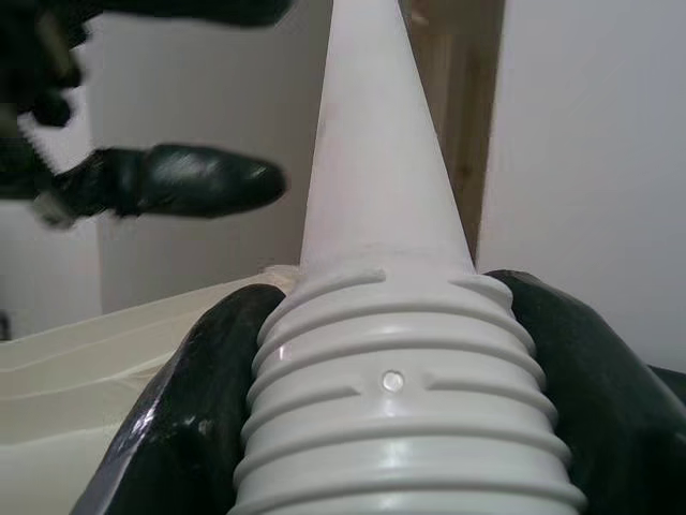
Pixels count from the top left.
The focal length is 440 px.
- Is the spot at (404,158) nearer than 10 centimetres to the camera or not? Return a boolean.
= True
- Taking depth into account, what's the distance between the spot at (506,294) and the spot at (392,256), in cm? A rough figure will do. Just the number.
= 2
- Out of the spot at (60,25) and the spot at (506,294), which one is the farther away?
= spot at (60,25)
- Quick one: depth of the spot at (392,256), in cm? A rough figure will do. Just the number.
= 7
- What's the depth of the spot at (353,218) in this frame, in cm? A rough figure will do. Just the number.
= 8
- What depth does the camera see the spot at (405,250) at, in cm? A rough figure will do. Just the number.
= 7
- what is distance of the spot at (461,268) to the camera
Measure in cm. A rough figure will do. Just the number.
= 7
